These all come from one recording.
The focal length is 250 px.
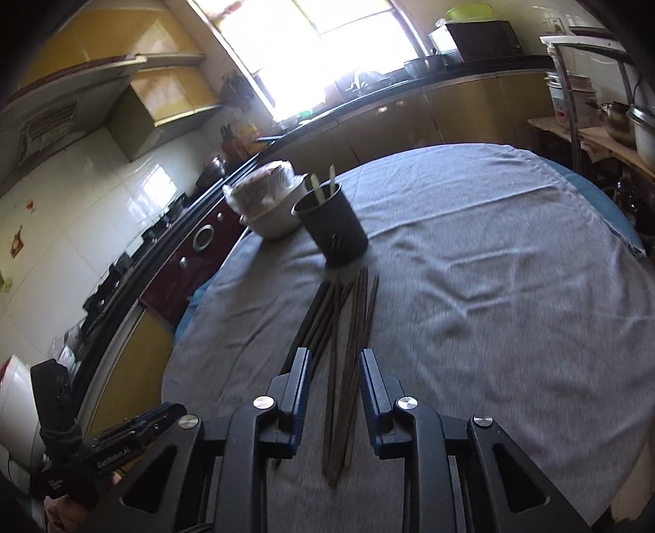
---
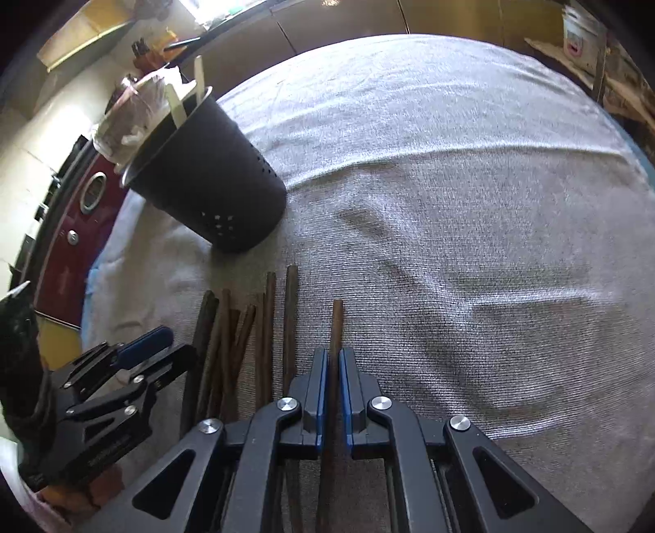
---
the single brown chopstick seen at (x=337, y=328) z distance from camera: 13 cm.
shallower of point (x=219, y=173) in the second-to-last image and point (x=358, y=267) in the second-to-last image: Point (x=358, y=267) in the second-to-last image.
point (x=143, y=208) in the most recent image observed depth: 31 cm.
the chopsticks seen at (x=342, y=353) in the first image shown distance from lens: 26 cm.
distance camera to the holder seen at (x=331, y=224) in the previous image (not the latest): 33 cm.
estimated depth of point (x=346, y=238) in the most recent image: 15 cm.
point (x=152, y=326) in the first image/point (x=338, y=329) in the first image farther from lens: Point (x=152, y=326) in the first image.
